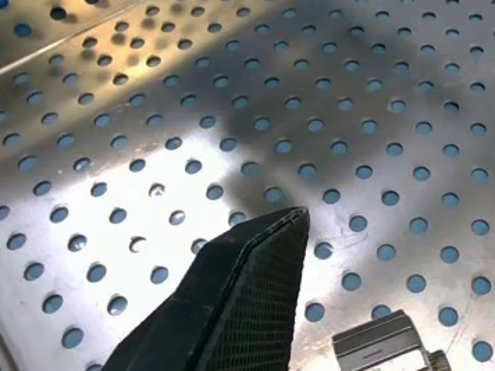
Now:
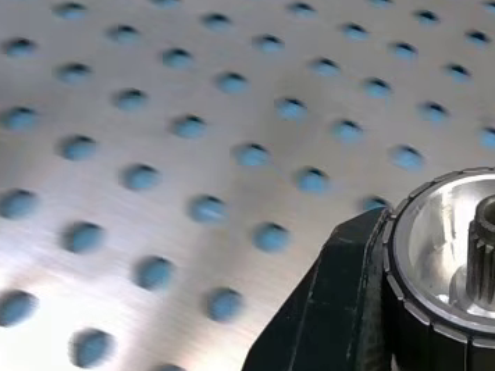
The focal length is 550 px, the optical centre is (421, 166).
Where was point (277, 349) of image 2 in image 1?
on the gripper
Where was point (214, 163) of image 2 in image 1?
out of view
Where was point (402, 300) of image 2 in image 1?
on the gripper
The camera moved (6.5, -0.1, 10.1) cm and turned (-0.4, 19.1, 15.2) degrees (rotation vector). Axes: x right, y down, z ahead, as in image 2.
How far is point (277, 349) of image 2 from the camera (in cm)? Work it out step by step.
In image 1: it moves with the camera, so can't triangulate
Estimated depth ≈ 6.3 cm
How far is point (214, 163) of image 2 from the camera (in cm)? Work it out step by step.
In image 1: out of view, so can't triangulate
Estimated depth ≈ 12.4 cm
